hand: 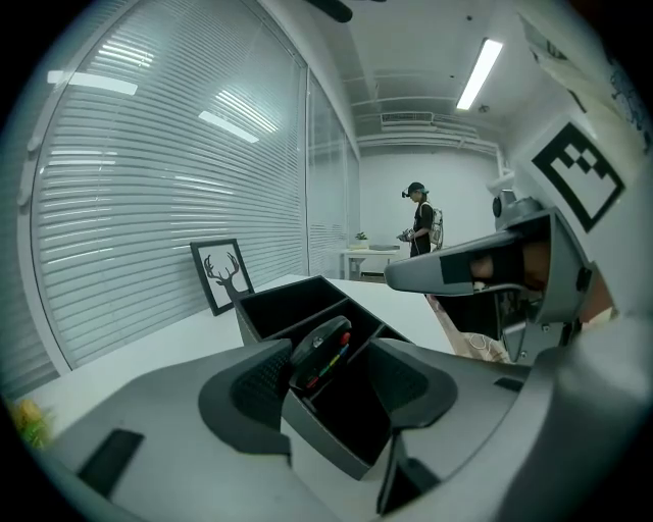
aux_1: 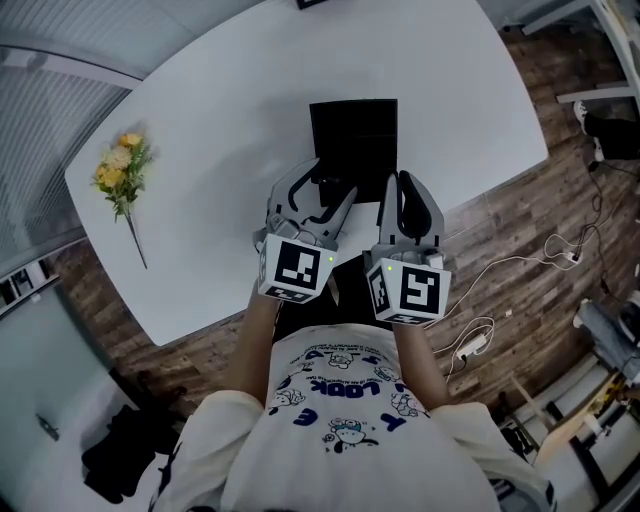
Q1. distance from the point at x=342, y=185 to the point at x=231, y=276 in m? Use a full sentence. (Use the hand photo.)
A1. distance from the point at x=342, y=185 to the point at x=231, y=276 is roughly 1.64 m

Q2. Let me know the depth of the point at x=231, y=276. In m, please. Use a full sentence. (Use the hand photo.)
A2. The estimated depth of the point at x=231, y=276 from the camera is 0.41 m.

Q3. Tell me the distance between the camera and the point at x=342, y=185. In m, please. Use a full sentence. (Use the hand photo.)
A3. Seen from the camera, the point at x=342, y=185 lies at a depth of 1.69 m.

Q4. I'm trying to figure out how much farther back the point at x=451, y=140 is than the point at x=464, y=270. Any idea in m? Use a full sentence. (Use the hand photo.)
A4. Depth-wise, the point at x=451, y=140 exceeds the point at x=464, y=270 by 1.84 m.

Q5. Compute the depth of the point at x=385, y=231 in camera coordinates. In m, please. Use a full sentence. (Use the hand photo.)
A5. As far as I can tell, the point at x=385, y=231 is 2.89 m from the camera.

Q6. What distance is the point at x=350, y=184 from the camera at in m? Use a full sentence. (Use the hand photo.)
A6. Seen from the camera, the point at x=350, y=184 lies at a depth of 2.09 m.

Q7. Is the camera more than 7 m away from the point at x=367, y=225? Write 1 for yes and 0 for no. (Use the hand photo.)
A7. 0

